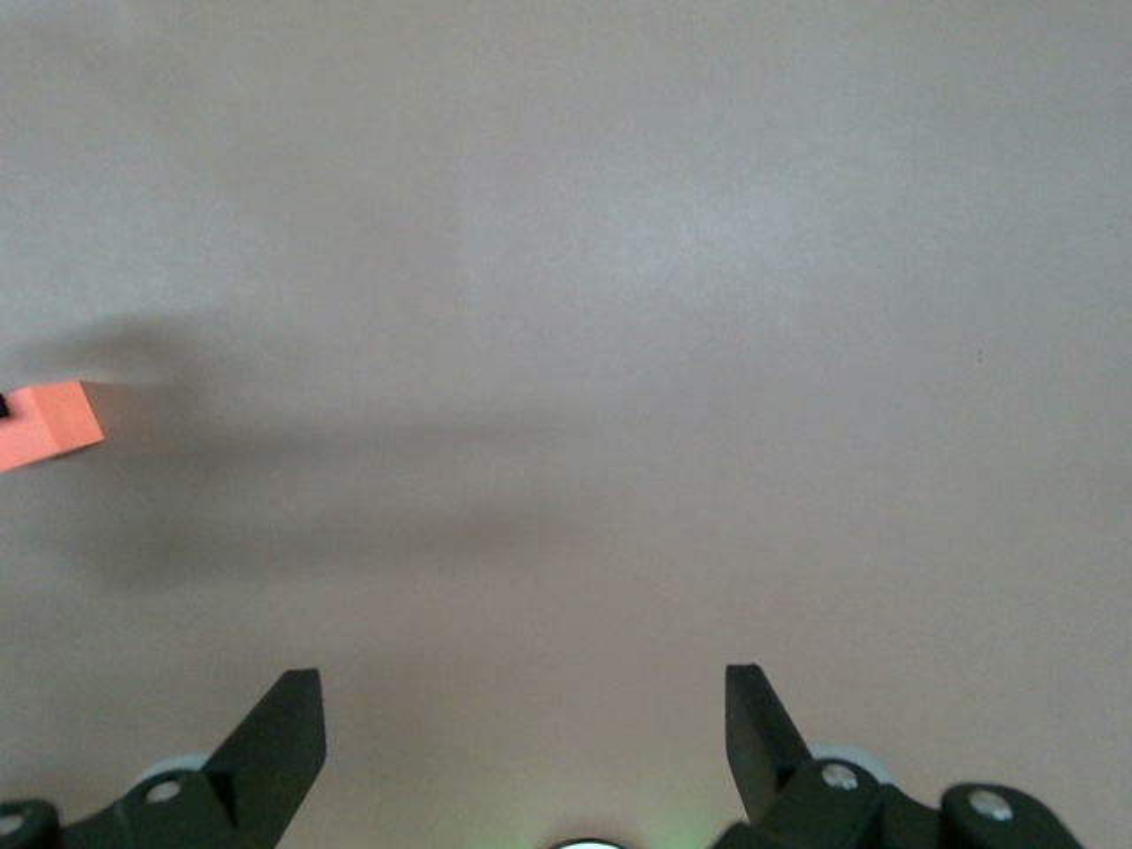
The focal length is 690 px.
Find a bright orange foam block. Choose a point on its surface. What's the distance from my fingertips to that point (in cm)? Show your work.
Where the fingertips would meet: pixel (525, 676), depth: about 16.4 cm
Bright orange foam block: pixel (48, 423), depth: about 59.6 cm
Forward = object depth - fingertip depth = 59.6 - 16.4 = 43.2 cm
Right of the fingertips: about -44.8 cm
Down from the fingertips: about -6.3 cm
Distance = sqrt(forward^2 + right^2 + down^2) = sqrt(43.2^2 + (-44.8)^2 + (-6.3)^2) = 62.6 cm
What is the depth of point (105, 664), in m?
0.704
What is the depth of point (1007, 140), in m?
0.599
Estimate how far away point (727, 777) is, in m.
0.709
